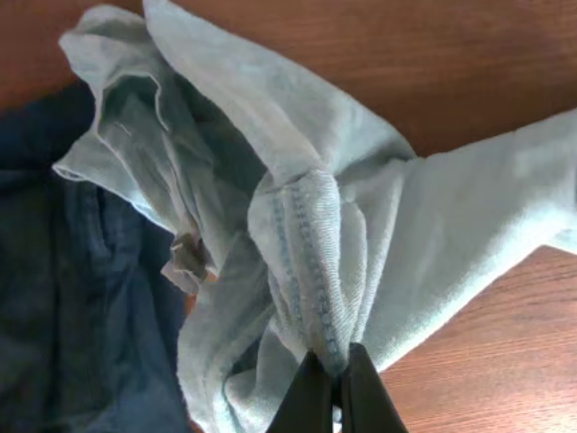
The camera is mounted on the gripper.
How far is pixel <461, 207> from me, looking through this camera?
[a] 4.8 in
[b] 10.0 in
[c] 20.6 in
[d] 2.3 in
b
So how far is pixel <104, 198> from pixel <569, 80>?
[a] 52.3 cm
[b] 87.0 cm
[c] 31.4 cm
c
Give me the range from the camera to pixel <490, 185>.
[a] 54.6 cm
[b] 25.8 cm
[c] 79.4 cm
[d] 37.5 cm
b
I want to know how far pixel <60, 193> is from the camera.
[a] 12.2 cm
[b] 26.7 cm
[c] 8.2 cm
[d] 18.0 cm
b
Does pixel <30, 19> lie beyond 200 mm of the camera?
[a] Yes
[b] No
a
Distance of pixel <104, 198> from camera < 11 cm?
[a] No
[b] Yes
a
